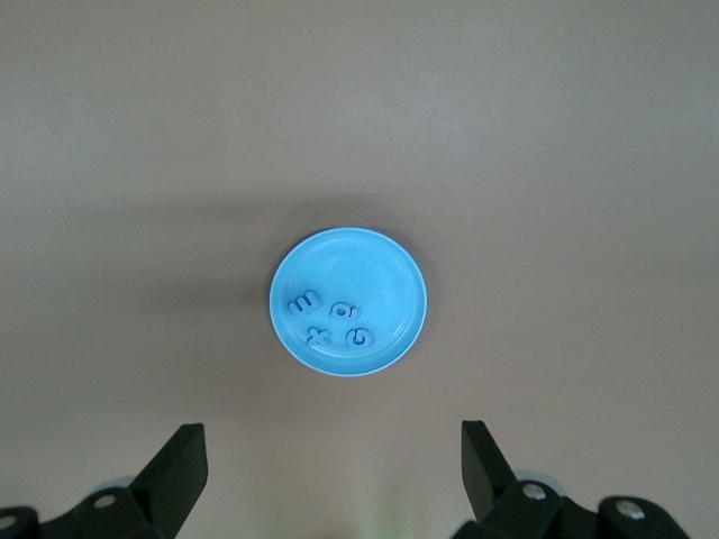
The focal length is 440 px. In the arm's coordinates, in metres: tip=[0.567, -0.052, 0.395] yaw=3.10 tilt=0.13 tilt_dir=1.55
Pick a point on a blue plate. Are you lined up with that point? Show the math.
Blue plate: pixel (348, 292)
Where the gripper would land: (348, 241)
Gap right in the image ≈ -0.001 m
Gap up in the image ≈ -0.068 m
Image right, in the arm's axes = (cos(yaw), sin(yaw)) = (cos(3.10), sin(3.10)) = (-0.999, 0.042)
Image up, in the arm's axes = (-sin(yaw), cos(yaw)) = (-0.042, -0.999)
Move = gap right · image right + gap up · image up = -0.001 · (-0.999, 0.042) + (-0.068) · (-0.042, -0.999) = (0.004, 0.068) m
New position = tip + move = (0.567, -0.052) + (0.004, 0.068) = (0.571, 0.016) m
Distance to move = √(0.004² + 0.068²) = 0.068 m
Lined up (within 0.02 m)? 0.068 ≥ 0.02, so no
